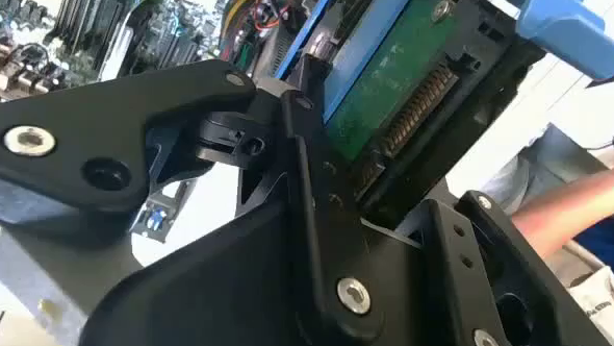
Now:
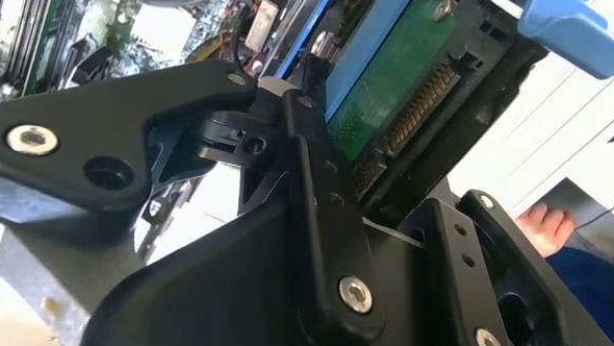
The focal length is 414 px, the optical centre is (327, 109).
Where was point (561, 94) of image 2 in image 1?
hidden
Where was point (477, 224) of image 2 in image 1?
on the gripper
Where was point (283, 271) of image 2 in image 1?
on the gripper
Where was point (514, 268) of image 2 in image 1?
on the gripper
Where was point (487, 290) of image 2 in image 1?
on the gripper
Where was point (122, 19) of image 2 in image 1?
out of view
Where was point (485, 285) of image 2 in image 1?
on the gripper
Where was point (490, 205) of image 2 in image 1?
on the gripper
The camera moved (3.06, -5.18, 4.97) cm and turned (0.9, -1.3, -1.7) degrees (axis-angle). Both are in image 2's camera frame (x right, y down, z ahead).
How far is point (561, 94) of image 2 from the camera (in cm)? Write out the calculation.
Same point in image 1: hidden, so can't triangulate
Estimated depth ≈ 40.7 cm
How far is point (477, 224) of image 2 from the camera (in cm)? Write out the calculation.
Same point in image 1: it moves with the camera, so can't triangulate
Estimated depth ≈ 11.6 cm
